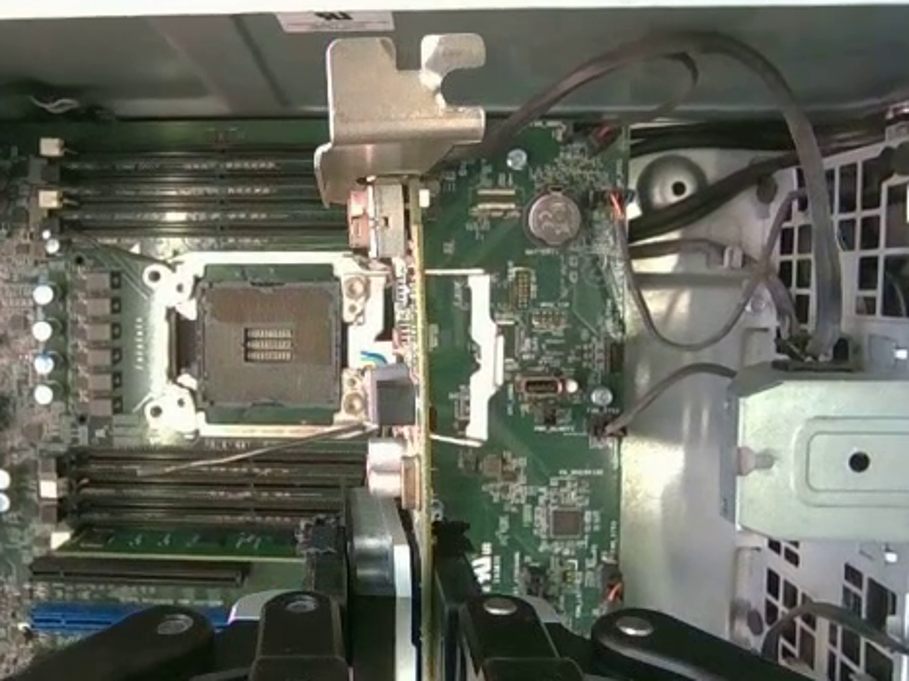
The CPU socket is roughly 82 millimeters across.
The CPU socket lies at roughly 313 millimeters from the camera.
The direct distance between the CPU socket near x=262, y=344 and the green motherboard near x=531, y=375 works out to 109 millimeters.
